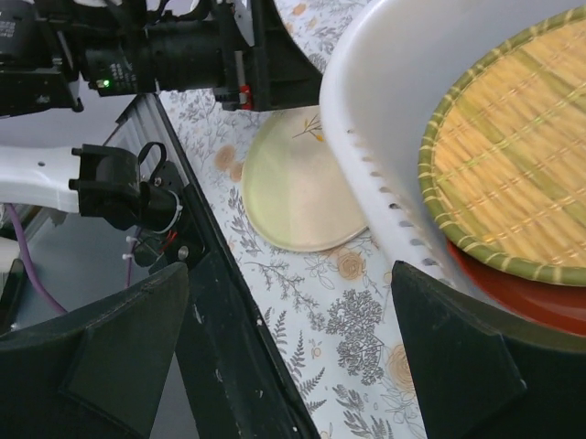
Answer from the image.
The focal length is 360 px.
(1) What depth does the camera see the surface at (103, 90) at in centimetres? Number only.
Solution: 29.1
(2) Please tell me whether the surface at (468, 384) or the surface at (396, 215) is farther from the camera.
Solution: surface at (396, 215)
(3) depth of the surface at (464, 91)
(in centimetres) Number only.
Solution: 25.5
(4) Checking: how far is the surface at (396, 215) from the surface at (156, 337) in centimetres? Number only.
Solution: 13.0
(5) What distance separates the surface at (156, 337) from the camera in centimetres? Number only.
Solution: 11.2
